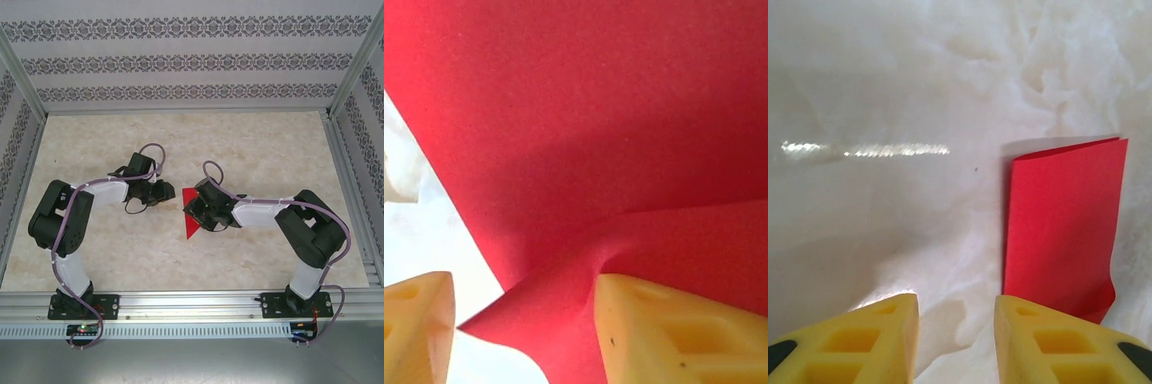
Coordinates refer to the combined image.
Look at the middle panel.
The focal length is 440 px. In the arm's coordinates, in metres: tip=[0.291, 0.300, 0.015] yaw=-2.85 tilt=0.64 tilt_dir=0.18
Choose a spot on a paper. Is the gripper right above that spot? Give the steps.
Paper: pixel (616, 56)
Spot straight below the gripper: (530, 291)
Offset right in the picture ≈ 0.014 m
Offset up in the picture ≈ 0.052 m
Picture right, in the arm's axes = (cos(yaw), sin(yaw)) = (cos(-2.85), sin(-2.85)) = (-0.958, -0.287)
Picture up, in the arm's axes = (-sin(yaw), cos(yaw)) = (0.287, -0.958)
Move = offset right × picture right + offset up × picture up = 0.014 × (-0.958, -0.287) + 0.052 × (0.287, -0.958) = (0.002, -0.054) m
Target = tip + move = (0.291, 0.300) + (0.002, -0.054) = (0.293, 0.246) m
Distance to move = √(0.002² + (-0.054)²) = 0.054 m
Lined up (within 0.02 m)? 0.054 ≥ 0.02, so no
